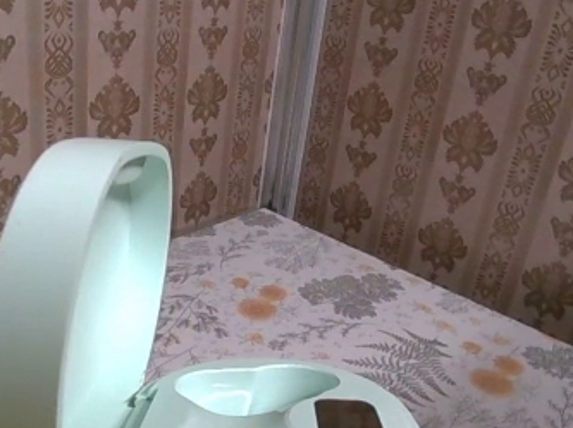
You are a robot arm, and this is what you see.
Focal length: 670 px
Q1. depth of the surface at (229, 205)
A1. Around 0.944 m

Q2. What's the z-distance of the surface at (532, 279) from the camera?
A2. Around 0.791 m

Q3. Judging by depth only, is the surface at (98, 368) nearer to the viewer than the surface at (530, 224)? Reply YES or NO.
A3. YES

